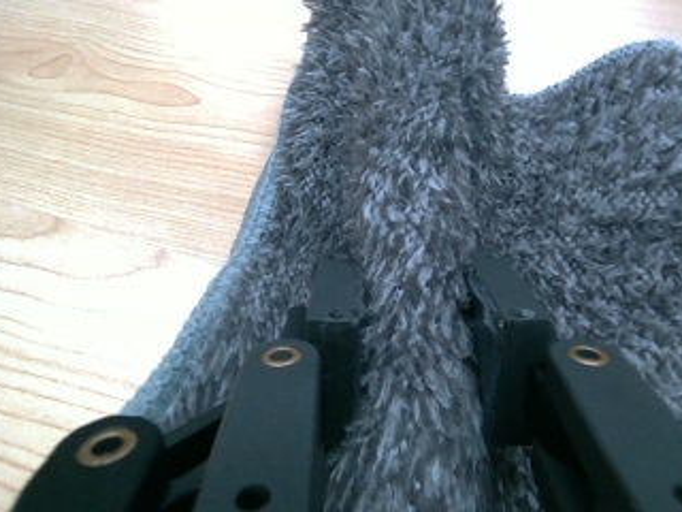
[request] What's the range from the camera to pixel 631,188, in centimetres?
[reply] 10.5 cm
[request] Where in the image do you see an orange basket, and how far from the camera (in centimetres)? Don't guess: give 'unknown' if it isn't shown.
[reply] unknown
